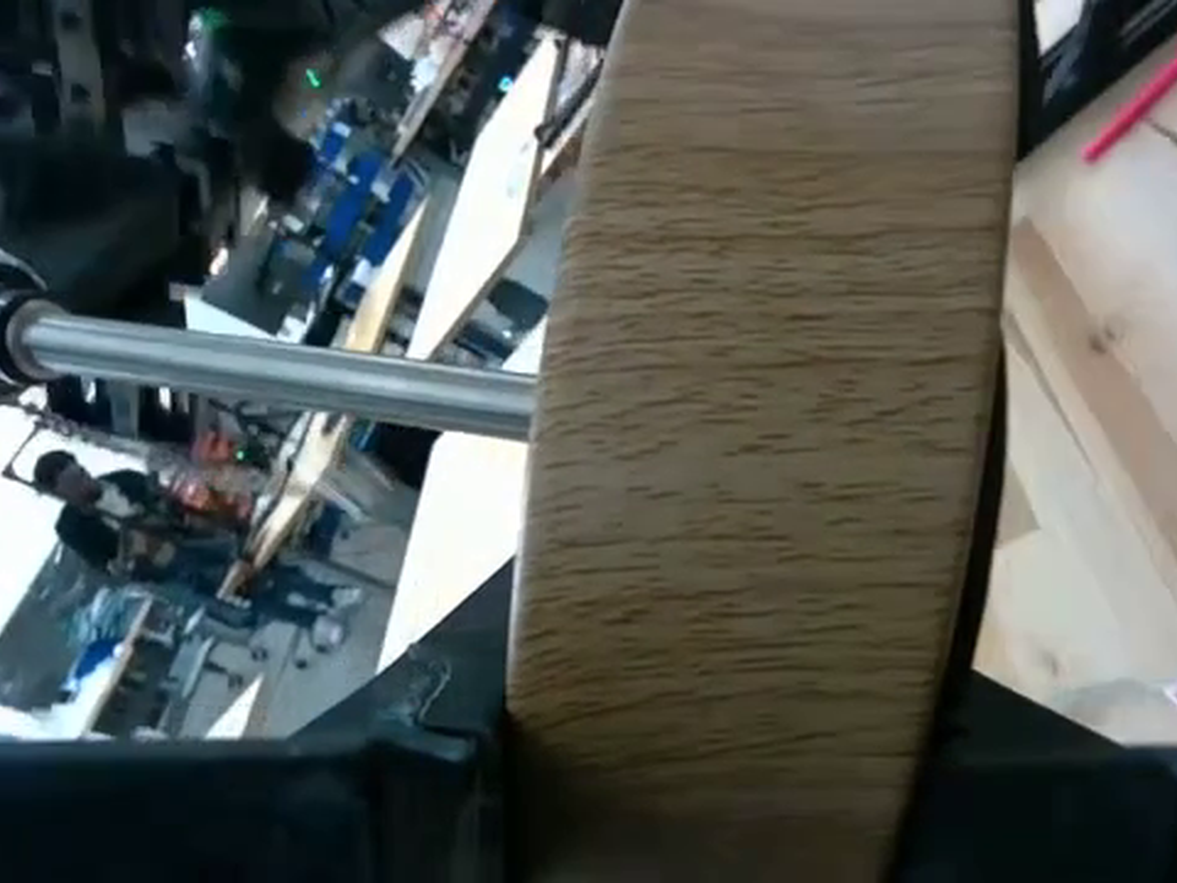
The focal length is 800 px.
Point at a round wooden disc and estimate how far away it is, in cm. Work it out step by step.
Pixel: (773, 334)
Endpoints: (537, 412), (980, 462)
Apparent size = √((980 − 537)² + (462 − 412)²) = 446 px
True size ≈ 3.3 cm
Distance from the camera = focal length × true size ÷ apparent size = 800 × 3.3 ÷ 446 = 5.9 cm
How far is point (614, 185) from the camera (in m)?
0.062
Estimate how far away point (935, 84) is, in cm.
6.1
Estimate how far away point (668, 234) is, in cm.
6.1
